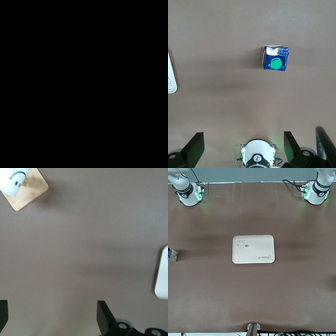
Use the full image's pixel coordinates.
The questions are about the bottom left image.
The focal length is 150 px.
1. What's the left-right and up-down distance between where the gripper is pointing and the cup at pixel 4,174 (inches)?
left 4.2; up 8.1
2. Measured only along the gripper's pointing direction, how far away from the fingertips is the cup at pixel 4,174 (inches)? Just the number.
6.2
